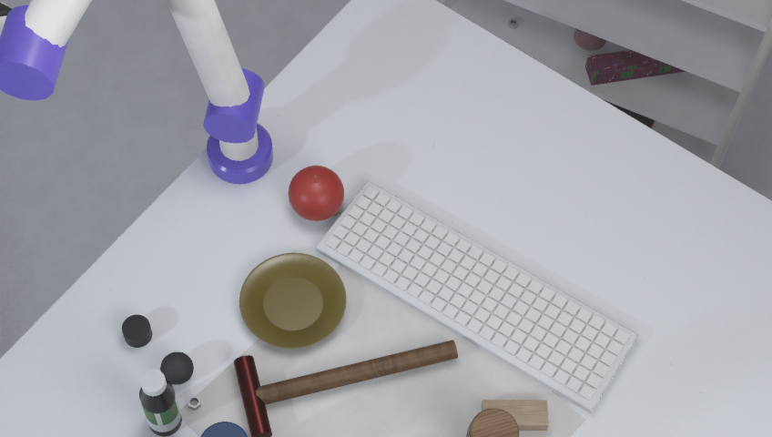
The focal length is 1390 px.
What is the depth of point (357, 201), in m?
1.944
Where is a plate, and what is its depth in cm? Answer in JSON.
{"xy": [292, 300], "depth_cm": 187.5}
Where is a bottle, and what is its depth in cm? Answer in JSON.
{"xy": [159, 403], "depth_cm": 169.5}
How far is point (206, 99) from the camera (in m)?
3.166
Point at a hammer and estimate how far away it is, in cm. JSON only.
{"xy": [326, 380], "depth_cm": 179.7}
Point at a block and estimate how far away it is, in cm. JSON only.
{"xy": [523, 412], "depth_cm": 178.6}
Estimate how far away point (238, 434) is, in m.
1.632
